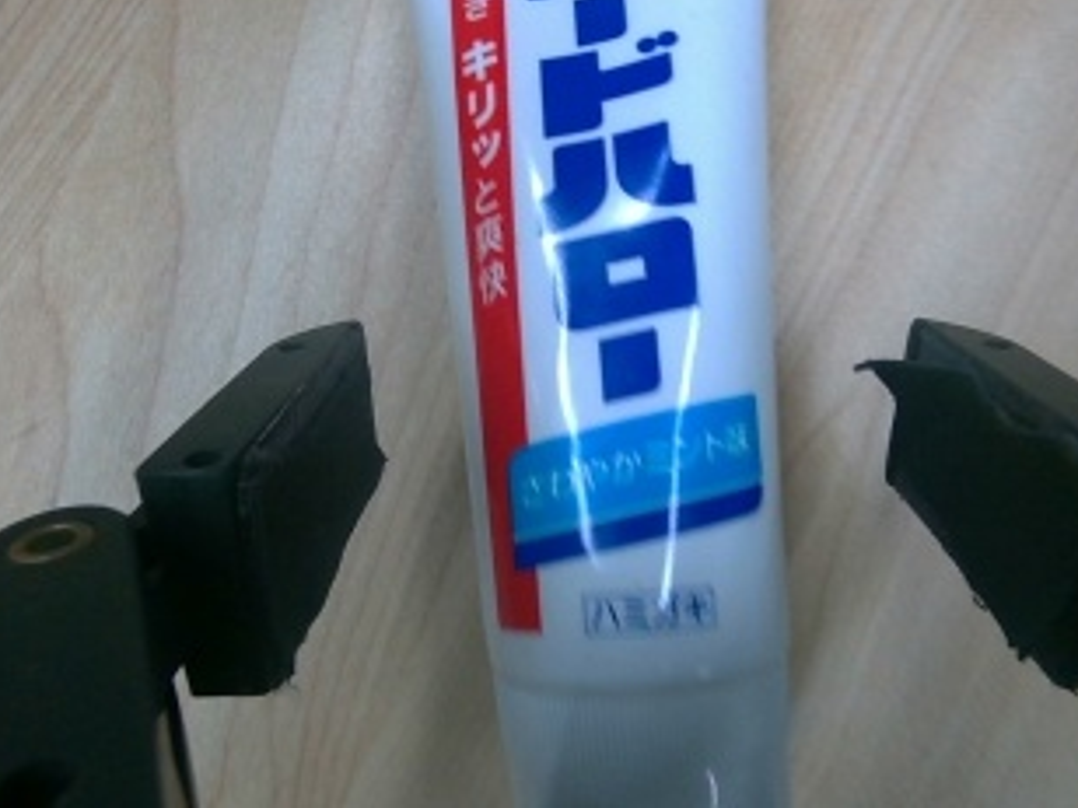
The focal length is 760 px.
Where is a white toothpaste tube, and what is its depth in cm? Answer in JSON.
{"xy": [596, 64], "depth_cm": 9.6}
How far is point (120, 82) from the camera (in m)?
0.126
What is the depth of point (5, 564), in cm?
6.4
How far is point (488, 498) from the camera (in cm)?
9.3
